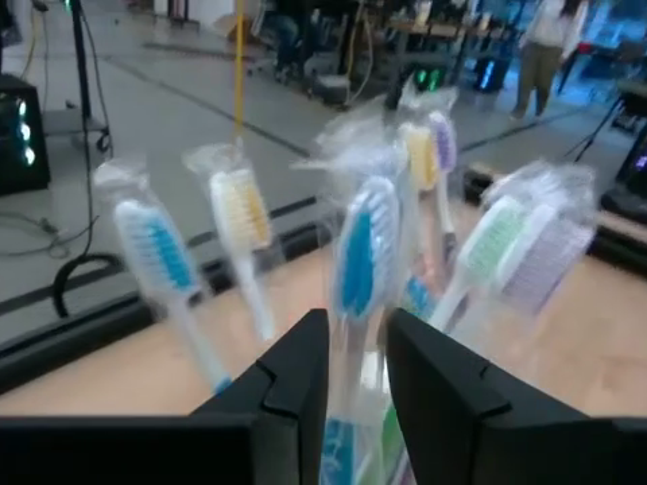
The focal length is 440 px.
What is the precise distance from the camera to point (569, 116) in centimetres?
522.2

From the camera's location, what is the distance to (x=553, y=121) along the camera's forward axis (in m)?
4.959

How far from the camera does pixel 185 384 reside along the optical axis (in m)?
0.267

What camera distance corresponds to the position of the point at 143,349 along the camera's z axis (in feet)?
0.936

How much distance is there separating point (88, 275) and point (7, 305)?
10.24 inches

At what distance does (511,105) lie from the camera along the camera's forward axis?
507.7 cm

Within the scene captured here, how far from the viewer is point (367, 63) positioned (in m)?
4.362

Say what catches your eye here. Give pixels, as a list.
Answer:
- blue brush [360,256]

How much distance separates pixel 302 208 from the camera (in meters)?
2.287

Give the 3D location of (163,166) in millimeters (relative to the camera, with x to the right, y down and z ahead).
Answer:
(-901, -429, 2442)

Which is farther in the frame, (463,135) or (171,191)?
(463,135)

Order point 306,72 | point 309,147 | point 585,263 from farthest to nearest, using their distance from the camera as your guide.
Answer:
point 306,72 → point 309,147 → point 585,263

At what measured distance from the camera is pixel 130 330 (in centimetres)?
29.2

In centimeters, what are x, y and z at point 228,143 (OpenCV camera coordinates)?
(-63.8, -66.4, 292.1)

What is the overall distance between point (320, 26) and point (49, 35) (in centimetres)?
239.5

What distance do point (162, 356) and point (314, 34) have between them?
14.472 ft

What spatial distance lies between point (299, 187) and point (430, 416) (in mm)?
2456
